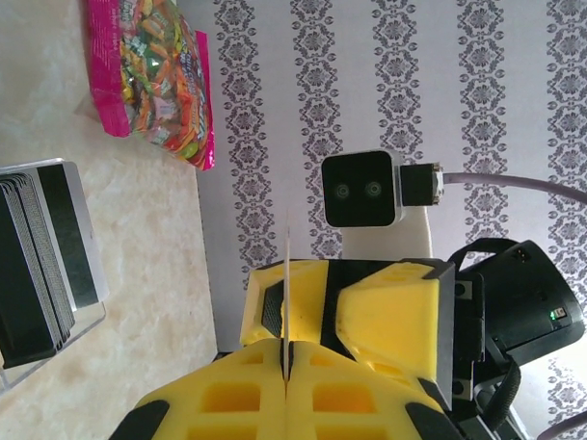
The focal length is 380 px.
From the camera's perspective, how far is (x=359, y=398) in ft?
0.233

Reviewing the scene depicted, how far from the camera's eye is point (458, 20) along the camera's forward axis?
24.24 inches

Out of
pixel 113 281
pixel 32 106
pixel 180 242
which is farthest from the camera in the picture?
pixel 180 242

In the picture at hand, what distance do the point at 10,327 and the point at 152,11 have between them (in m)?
0.354

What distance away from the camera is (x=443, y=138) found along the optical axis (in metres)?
0.638

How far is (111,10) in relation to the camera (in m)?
0.344

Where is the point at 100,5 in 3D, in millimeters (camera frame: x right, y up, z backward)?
(-176, 196, -340)

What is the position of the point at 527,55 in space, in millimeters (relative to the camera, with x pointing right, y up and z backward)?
(373, 262, -609)

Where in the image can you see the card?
(285, 269)

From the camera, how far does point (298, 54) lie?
648mm

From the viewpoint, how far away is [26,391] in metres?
0.246

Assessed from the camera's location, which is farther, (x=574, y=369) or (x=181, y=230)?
(x=574, y=369)

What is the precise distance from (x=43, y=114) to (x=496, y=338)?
354mm

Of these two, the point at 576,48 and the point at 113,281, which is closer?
the point at 113,281

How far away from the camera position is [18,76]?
0.261 m

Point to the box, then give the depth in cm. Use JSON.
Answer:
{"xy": [30, 269], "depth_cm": 17.4}

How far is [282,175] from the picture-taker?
26.44 inches

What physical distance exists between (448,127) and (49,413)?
0.642 meters

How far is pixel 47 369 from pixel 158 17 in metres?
0.357
